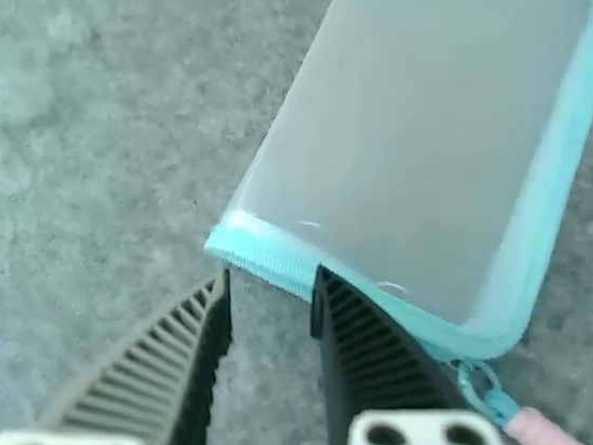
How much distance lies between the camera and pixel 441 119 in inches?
8.13

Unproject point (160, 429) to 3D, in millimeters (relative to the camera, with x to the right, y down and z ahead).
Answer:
(-22, 34, 79)

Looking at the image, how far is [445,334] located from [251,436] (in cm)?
8.3

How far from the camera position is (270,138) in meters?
0.21

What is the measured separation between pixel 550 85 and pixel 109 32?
19.9cm

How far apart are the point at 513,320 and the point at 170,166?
0.15m

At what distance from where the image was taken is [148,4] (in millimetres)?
230

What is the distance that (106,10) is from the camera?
0.23 meters

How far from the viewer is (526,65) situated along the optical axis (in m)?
0.21

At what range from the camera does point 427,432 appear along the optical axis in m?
0.07

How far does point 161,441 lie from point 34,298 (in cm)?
15.1

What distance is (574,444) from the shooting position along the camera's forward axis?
6.69 inches

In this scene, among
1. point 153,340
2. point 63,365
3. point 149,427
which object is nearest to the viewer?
point 149,427

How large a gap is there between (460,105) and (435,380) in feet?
0.48

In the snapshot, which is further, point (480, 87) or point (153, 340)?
point (480, 87)

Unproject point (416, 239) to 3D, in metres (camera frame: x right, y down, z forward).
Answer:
(0.049, 0.007, 0.197)

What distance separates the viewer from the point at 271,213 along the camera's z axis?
203mm

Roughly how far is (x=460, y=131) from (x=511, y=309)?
0.07m

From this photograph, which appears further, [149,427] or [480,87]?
[480,87]

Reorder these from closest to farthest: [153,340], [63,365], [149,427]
1. [149,427]
2. [153,340]
3. [63,365]

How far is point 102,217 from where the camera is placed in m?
0.21

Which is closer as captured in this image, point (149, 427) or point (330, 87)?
point (149, 427)

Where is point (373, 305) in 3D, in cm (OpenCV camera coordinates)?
(1.8, 2.0, 11.6)
